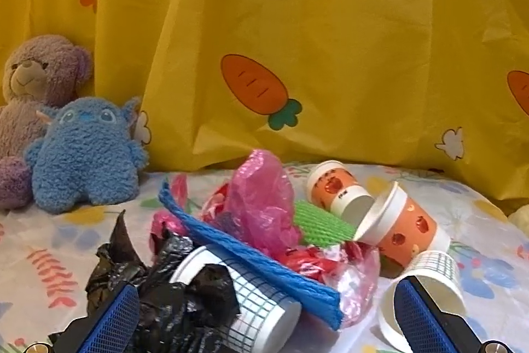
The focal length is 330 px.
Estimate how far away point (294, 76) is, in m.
0.548
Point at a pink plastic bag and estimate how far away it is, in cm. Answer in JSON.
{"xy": [257, 204], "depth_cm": 27.9}
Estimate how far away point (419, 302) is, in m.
0.092
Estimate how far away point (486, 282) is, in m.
0.290
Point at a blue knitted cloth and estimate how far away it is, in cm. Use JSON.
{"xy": [320, 300], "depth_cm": 18.8}
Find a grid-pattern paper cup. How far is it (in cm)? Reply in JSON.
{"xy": [269, 315], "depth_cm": 19.8}
